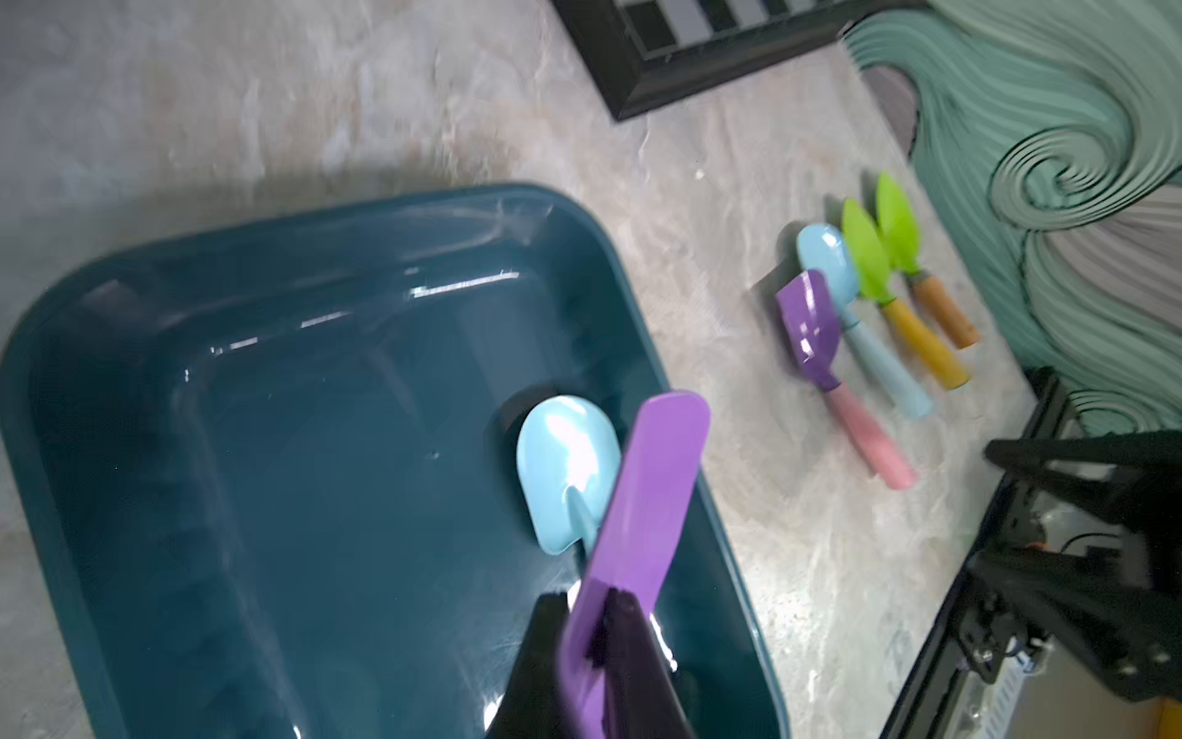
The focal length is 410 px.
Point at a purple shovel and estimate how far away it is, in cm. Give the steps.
Pixel: (806, 306)
Edges: (793, 280), (888, 487)
Span in the image = sqrt((888 - 793)**2 + (487 - 280)**2) = 228 px
True span ~ 19.1 cm
Depth = focal length * true span / span in the image = 410 * 19.1 / 228 = 34.3 cm
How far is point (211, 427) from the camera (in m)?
0.200
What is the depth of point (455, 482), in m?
0.238
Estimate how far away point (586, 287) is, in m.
0.249
